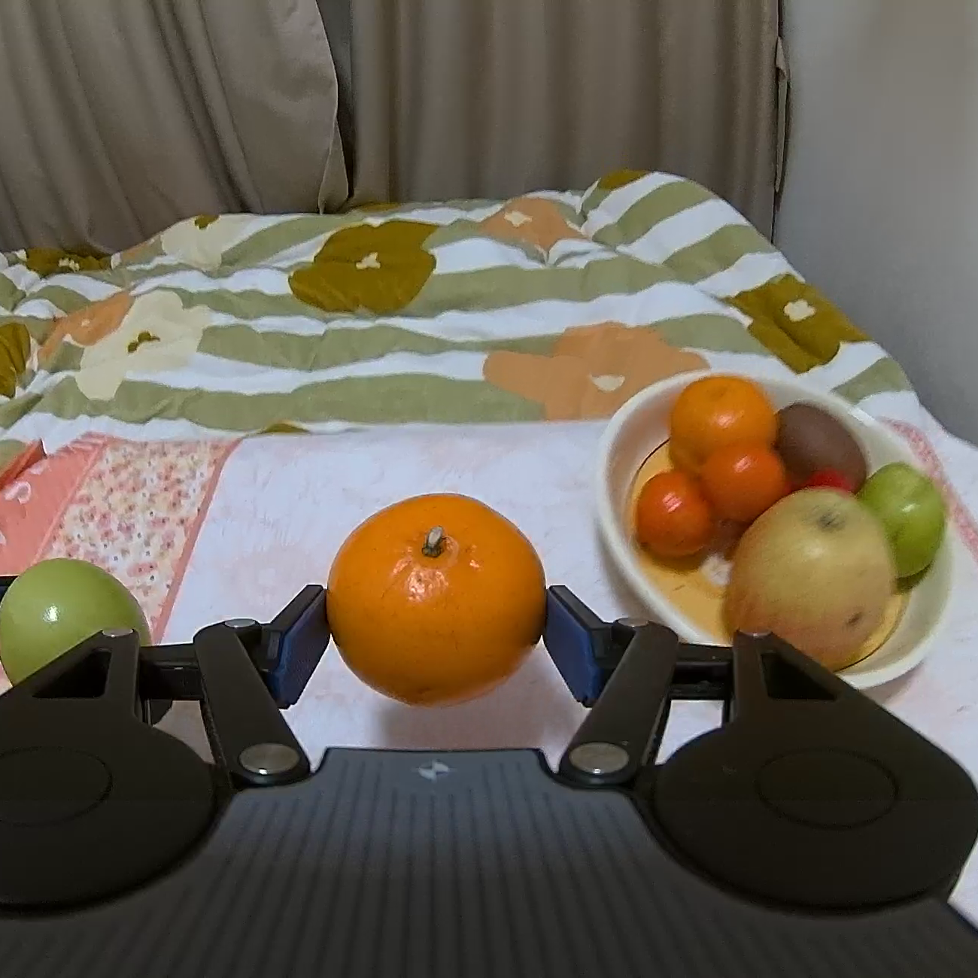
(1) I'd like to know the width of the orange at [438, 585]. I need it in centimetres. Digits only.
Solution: 5.2
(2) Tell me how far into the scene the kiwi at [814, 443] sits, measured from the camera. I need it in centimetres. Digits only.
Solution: 24.2
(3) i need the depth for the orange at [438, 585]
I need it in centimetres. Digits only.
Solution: 12.0
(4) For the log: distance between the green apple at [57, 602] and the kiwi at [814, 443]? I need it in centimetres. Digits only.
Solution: 33.1
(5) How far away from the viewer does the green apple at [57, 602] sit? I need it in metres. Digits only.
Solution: 0.139
